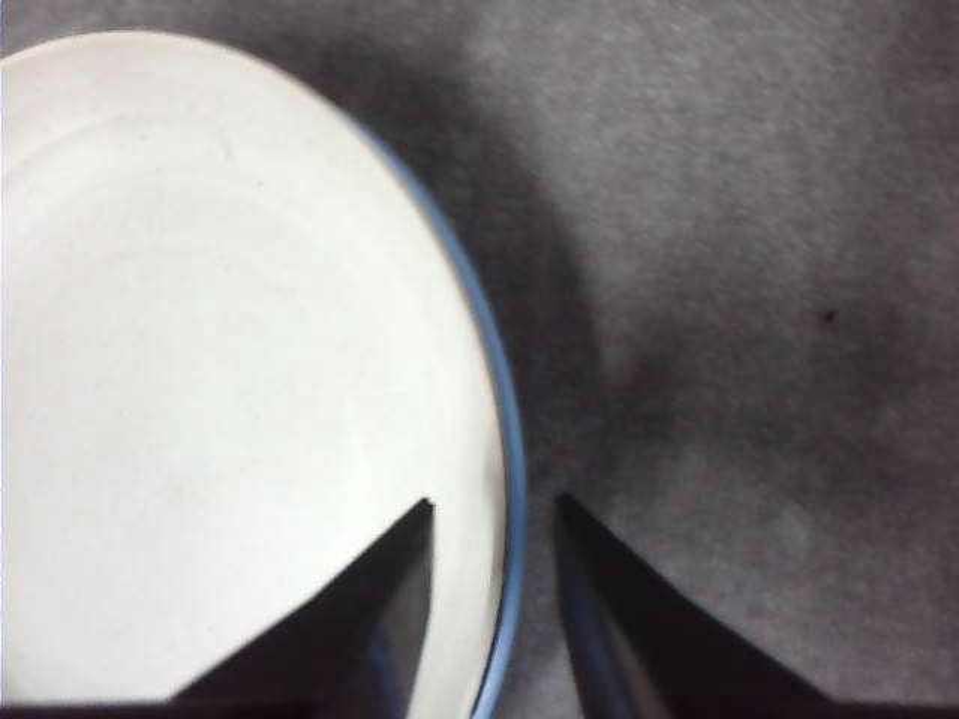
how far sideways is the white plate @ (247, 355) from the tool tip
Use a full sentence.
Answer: Lining my fingers up with the white plate @ (247, 355) takes a sideways move of 6.0 cm left.
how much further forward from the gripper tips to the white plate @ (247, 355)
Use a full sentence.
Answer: The forward offset of the white plate @ (247, 355) from the gripper's fingertips along the tool axis is 5.1 cm.
